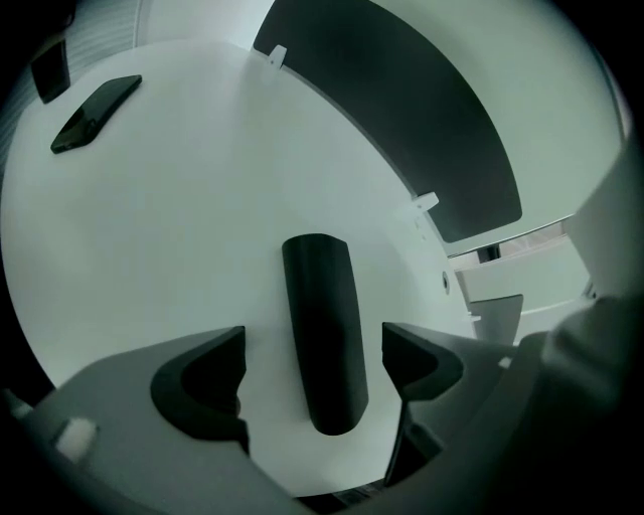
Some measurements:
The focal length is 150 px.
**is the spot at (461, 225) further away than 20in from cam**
No.

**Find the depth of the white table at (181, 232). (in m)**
Maybe 0.087m.

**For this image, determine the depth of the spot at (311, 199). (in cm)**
Looks like 15.9cm.

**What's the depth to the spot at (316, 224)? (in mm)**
That's 154mm.

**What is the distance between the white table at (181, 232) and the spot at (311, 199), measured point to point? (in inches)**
They're about 4.9in apart.

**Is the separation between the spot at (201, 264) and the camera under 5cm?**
No.

